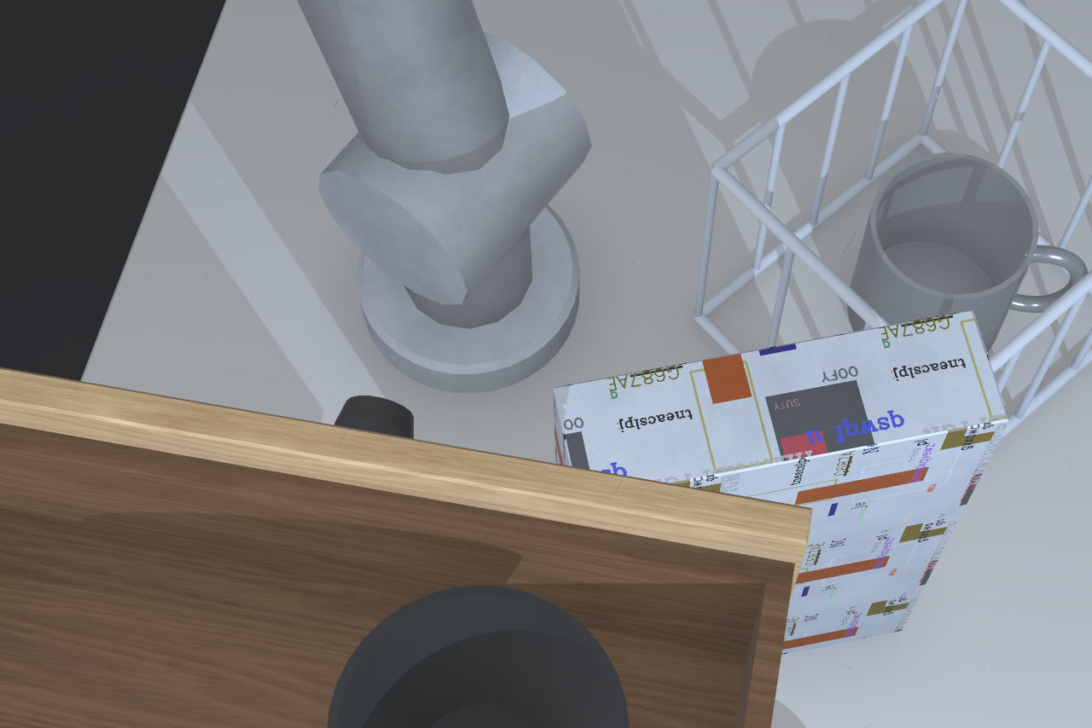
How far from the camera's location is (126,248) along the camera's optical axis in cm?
220.3

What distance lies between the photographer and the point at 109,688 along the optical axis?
0.673 m

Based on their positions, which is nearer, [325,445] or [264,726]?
[325,445]

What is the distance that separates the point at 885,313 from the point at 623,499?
520 millimetres

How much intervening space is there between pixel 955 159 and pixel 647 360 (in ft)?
0.694

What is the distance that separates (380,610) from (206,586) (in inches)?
2.50

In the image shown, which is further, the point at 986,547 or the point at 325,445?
the point at 986,547

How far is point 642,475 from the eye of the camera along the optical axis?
0.780 meters

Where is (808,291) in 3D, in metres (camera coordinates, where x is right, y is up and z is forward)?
(0.157, 0.044, 1.147)

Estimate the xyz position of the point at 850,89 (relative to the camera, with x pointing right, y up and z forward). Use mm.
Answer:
(191, 172, 1205)

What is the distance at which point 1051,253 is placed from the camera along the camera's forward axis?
1.054 meters

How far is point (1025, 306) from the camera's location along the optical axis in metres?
1.109

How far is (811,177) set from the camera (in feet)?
3.869

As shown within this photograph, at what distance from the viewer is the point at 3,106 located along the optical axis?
2287mm

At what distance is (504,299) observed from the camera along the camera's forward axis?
1086 millimetres

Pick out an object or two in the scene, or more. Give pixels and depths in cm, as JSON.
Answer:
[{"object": "mug", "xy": [953, 245], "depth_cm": 115.0}]

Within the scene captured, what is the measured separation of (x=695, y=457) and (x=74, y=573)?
0.252 m

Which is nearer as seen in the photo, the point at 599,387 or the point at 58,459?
the point at 58,459
